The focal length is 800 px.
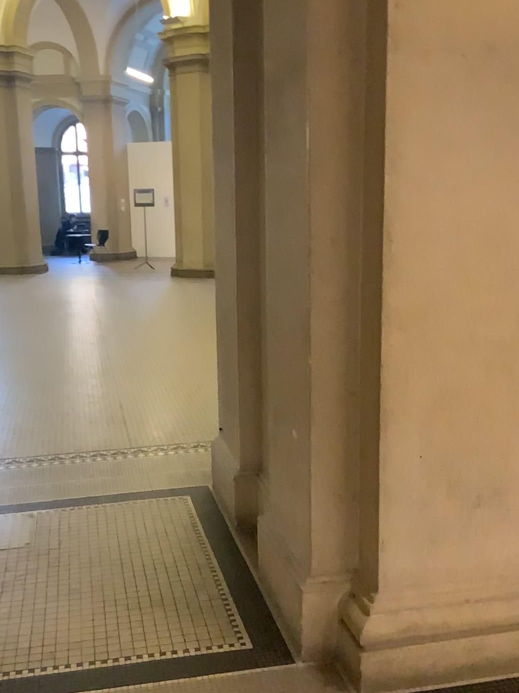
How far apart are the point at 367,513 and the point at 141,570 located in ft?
3.74

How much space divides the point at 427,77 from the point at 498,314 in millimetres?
742

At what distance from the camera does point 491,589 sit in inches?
104

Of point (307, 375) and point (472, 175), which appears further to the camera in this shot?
point (307, 375)

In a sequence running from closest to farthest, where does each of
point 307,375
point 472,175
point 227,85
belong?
point 472,175, point 307,375, point 227,85

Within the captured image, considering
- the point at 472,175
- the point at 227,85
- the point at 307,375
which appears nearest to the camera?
the point at 472,175

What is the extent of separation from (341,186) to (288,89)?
396 millimetres

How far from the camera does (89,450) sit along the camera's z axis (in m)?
4.80

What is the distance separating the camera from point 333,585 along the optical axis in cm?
269

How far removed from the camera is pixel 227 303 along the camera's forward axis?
3.70 meters

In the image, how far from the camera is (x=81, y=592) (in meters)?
3.12

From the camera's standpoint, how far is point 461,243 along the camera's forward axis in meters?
2.42

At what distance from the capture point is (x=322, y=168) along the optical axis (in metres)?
2.54

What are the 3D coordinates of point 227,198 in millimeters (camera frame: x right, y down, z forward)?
(-140, -663, 3562)

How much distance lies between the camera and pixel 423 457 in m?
2.51

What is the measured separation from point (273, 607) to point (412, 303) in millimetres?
1328

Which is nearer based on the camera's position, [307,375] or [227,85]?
[307,375]

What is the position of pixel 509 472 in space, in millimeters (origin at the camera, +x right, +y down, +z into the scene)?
(804, 405, 2596)

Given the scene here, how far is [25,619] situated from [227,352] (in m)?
1.47

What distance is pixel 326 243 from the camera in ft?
8.42

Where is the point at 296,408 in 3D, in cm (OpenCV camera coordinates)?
(13, 22, 281)

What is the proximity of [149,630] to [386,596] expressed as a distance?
89 cm
